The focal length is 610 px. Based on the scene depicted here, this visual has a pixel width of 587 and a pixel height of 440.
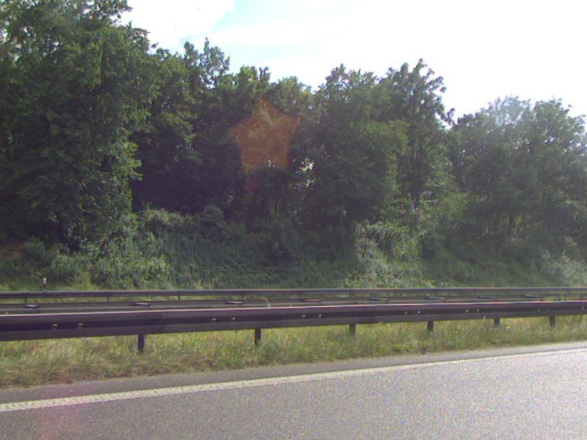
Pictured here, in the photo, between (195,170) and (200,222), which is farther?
(195,170)

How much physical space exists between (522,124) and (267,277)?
1320 inches

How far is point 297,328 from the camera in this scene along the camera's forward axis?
10.3 meters

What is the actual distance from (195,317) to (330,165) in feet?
127

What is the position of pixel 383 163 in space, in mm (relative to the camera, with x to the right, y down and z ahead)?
(6406, -3953, 47596)

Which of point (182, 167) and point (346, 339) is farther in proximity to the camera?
point (182, 167)

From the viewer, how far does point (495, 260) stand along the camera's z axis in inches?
2250

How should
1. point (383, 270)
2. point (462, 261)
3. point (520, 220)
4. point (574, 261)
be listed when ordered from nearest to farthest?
point (383, 270), point (462, 261), point (574, 261), point (520, 220)

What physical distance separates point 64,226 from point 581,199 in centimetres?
6296

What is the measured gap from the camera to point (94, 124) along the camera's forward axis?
110ft

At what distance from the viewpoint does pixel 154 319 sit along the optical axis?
26.6 feet

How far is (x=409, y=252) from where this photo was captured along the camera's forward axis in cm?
5068

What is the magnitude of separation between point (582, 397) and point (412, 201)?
59.2 m

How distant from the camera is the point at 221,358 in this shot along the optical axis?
8222mm

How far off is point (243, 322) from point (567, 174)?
251ft

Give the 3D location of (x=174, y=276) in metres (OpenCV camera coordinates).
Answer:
(-7.09, 3.18, 35.91)

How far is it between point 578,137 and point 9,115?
55.2 m

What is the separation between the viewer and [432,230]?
53.3 m

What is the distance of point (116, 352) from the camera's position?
762cm

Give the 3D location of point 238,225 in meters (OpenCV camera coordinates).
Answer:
(-3.95, 0.37, 43.09)

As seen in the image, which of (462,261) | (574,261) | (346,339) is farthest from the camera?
(574,261)

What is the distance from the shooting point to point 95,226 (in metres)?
36.1

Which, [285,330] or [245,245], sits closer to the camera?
[285,330]
